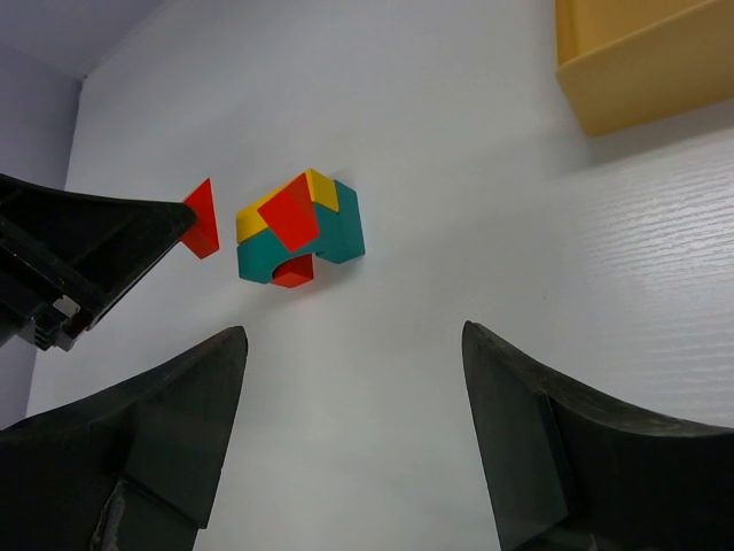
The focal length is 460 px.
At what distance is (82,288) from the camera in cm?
20.4

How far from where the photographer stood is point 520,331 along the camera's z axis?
24.3 cm

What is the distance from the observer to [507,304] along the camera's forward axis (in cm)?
25.0

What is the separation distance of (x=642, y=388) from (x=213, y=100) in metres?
0.466

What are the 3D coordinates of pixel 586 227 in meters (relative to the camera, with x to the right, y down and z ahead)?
(0.113, -0.026, 0.234)

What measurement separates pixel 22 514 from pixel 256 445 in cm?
29.9

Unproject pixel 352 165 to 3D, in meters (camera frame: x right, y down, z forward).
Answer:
(-0.012, -0.085, 0.340)

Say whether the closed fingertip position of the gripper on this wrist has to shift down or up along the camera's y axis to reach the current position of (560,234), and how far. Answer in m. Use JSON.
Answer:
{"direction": "up", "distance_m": 0.043}

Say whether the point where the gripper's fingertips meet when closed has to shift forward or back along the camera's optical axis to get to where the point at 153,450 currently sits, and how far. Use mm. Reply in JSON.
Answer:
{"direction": "back", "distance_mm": 62}

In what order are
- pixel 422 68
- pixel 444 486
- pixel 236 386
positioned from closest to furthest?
1. pixel 236 386
2. pixel 444 486
3. pixel 422 68

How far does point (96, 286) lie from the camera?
219mm

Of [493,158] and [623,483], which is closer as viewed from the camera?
[623,483]

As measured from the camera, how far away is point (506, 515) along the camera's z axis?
106 millimetres

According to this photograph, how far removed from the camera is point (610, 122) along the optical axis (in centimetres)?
22.8

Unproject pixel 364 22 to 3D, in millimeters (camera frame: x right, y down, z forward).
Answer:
(-4, -209, 367)

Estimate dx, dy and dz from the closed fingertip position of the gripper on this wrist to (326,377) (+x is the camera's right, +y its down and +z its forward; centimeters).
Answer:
(-2.4, 4.9, 16.4)

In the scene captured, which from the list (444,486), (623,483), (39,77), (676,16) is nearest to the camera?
(623,483)

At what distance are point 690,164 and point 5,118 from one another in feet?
2.884

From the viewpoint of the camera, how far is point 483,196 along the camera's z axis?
27.2cm

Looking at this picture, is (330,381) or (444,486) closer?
(444,486)

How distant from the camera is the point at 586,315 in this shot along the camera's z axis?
225mm

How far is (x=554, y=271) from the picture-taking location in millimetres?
239

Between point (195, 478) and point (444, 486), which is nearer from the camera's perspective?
point (195, 478)

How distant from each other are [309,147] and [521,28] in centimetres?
17.9

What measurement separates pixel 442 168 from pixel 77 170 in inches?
24.27

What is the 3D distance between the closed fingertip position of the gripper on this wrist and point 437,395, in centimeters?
13.1

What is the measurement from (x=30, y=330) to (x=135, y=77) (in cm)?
52.2
